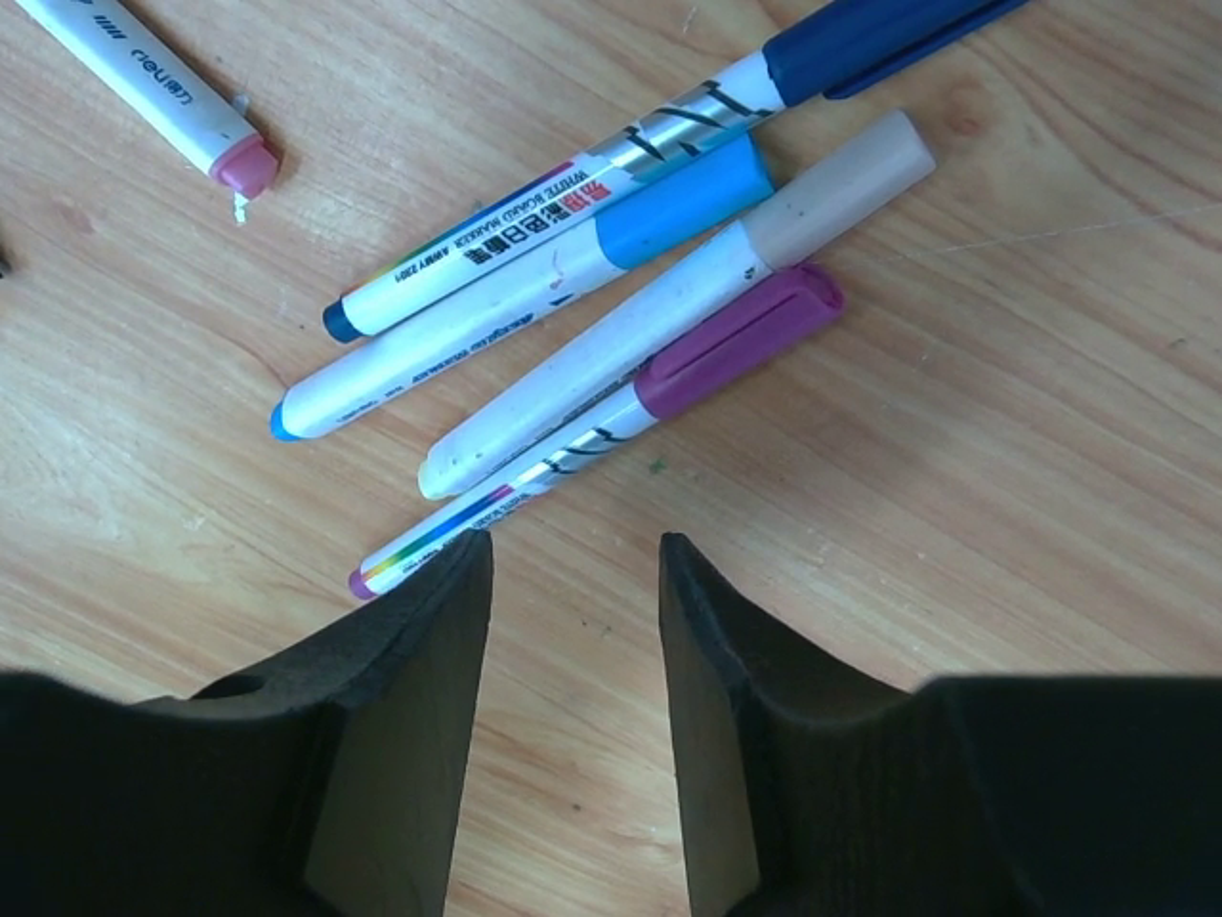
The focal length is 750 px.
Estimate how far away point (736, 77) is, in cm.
11.6
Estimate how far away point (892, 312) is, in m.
0.140
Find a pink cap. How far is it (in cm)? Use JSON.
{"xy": [249, 170], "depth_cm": 14.2}
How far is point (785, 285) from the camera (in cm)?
13.1
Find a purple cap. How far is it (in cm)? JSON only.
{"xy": [799, 300], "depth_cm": 13.1}
